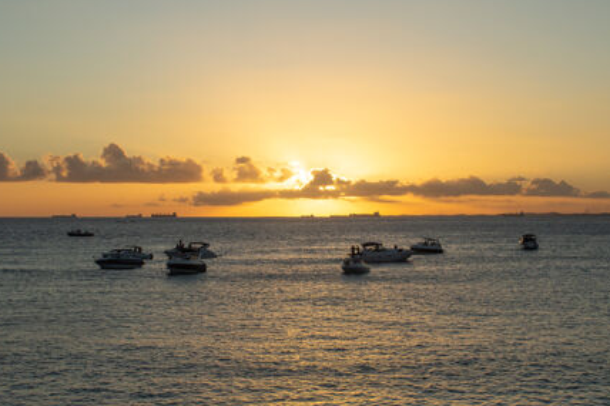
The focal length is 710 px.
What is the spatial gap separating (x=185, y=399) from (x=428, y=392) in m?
11.6

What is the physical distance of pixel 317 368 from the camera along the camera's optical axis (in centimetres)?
4003

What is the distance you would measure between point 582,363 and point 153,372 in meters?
23.9

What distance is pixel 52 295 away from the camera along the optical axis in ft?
253

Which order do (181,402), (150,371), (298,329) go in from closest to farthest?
(181,402) → (150,371) → (298,329)

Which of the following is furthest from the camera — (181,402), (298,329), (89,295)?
(89,295)

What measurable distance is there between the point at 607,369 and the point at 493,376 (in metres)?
6.67

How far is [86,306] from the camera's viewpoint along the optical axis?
6666cm

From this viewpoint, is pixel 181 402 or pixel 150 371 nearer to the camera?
pixel 181 402

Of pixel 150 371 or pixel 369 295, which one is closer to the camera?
pixel 150 371

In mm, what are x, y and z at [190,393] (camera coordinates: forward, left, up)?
(34575, 5557, -9250)

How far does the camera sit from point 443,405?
106 ft

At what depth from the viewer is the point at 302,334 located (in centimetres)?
5171

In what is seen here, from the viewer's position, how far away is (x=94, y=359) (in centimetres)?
4205

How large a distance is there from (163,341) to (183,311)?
51.3 feet

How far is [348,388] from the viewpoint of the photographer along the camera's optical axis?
35.6m

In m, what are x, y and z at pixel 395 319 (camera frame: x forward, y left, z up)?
(58.01, -7.30, -9.47)

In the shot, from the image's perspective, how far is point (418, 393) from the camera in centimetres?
3433

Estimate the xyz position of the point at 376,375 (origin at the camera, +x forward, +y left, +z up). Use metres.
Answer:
(38.09, -3.81, -9.16)

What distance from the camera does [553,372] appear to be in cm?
3848

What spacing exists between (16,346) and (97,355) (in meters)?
6.65

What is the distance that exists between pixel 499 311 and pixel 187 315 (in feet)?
88.7
